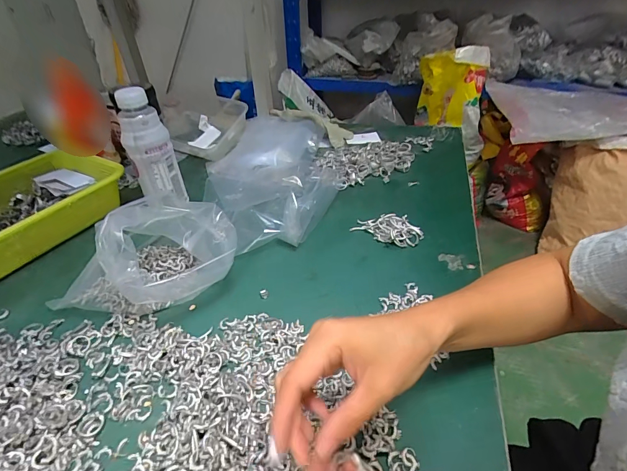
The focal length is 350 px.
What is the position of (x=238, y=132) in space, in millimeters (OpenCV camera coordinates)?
(-164, -225, 776)

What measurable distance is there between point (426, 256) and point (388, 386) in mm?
293

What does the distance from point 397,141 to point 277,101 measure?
1.37 m

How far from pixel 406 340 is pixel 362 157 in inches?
19.79

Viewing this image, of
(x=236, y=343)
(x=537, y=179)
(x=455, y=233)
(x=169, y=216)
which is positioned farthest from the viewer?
(x=537, y=179)

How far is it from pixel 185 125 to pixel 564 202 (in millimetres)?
1475

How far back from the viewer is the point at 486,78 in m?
1.49

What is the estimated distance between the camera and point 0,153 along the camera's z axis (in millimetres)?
865

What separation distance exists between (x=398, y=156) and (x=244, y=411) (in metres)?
0.54

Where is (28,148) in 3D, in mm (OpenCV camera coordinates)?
(-695, -213, 864)

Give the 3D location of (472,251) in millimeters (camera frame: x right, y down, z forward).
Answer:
(216, 22, 481)

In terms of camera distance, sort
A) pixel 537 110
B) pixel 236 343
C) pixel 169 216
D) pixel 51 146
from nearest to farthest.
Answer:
pixel 236 343 < pixel 169 216 < pixel 51 146 < pixel 537 110

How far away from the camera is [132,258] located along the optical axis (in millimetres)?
378

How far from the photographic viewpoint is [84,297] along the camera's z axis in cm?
45.6

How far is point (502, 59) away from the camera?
1.49 m

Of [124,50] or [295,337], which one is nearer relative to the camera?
[295,337]

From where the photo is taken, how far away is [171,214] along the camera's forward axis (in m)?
0.44

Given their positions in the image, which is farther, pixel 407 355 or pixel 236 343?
pixel 236 343

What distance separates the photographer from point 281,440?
20.7 cm

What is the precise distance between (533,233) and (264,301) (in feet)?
5.34

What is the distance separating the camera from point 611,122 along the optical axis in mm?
1295

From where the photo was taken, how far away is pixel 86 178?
0.63 m

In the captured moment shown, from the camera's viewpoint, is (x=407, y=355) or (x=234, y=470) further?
(x=234, y=470)
